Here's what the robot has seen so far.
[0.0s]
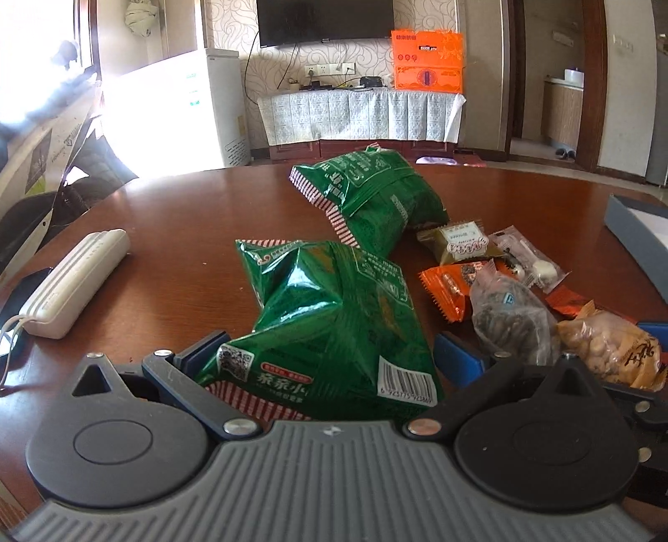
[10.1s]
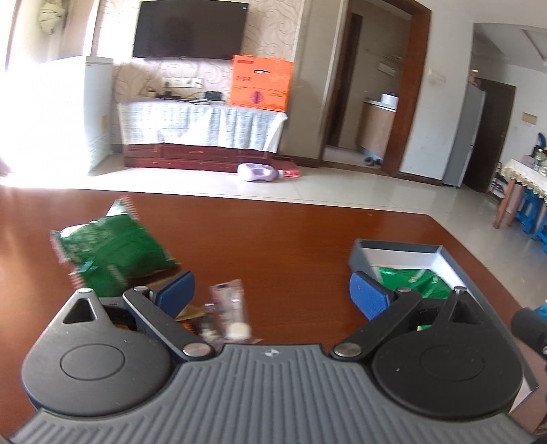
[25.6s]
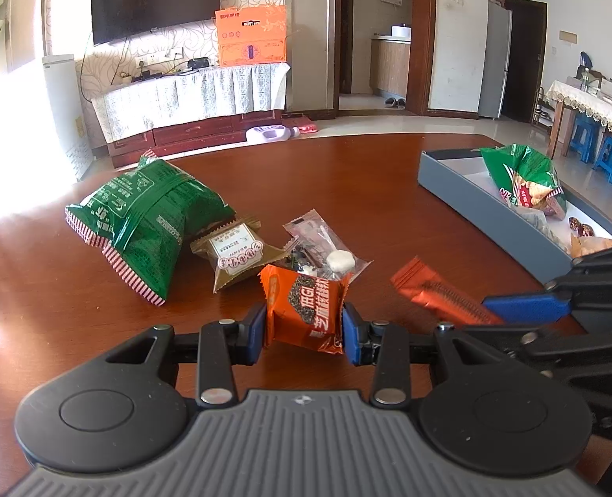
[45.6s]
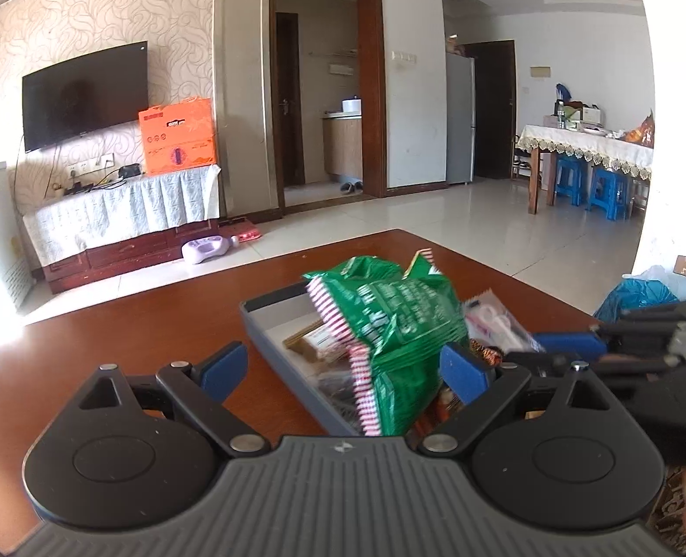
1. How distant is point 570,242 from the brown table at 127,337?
7.7ft.
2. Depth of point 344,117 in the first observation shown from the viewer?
5.7ft.
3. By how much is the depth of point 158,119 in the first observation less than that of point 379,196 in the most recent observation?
4.0ft.
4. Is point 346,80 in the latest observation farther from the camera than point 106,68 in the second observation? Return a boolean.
True
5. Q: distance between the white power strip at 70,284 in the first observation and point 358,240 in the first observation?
0.9ft.
